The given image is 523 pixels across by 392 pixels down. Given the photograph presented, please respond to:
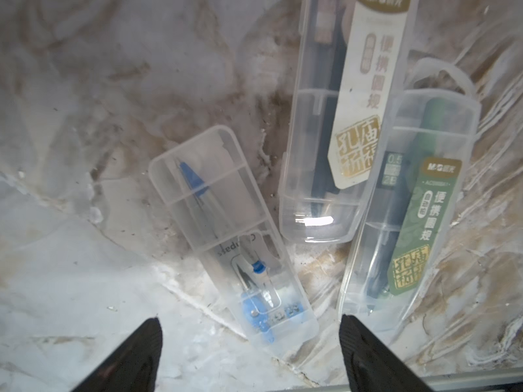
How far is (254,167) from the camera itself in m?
0.116

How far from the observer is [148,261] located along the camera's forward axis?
12.2 cm

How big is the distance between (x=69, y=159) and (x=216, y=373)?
0.156 metres

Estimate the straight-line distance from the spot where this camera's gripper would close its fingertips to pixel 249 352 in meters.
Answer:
0.074

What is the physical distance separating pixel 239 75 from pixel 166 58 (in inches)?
1.30

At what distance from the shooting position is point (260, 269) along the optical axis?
0.434 ft

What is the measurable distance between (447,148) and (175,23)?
0.441 feet

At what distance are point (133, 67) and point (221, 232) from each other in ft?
0.278

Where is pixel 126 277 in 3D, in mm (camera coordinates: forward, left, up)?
(122, 78, -44)

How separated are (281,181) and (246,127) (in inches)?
1.27

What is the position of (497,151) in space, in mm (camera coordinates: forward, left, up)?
(134, -135, 24)

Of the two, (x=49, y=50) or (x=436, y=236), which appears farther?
(x=436, y=236)

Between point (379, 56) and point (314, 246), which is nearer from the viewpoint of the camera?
point (379, 56)

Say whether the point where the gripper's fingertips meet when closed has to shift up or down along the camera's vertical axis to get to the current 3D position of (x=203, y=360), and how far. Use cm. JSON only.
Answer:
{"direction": "down", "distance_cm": 5.2}

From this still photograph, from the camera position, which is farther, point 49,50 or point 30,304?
point 30,304

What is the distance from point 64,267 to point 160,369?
0.088m

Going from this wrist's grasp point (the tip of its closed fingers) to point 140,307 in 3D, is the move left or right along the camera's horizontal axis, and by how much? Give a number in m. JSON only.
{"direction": "left", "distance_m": 0.070}

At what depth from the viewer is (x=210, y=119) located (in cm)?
10.7

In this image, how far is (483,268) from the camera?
0.158 metres

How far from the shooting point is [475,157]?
13.3 cm

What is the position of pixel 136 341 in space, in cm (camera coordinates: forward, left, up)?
(7.4, 4.4, -4.8)

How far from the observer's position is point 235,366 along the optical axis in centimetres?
15.2

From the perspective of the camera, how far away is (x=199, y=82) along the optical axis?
10.2 cm

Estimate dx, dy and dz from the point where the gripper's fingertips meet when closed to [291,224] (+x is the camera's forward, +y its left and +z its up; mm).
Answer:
(33, -21, 38)

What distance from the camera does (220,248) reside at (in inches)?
4.93
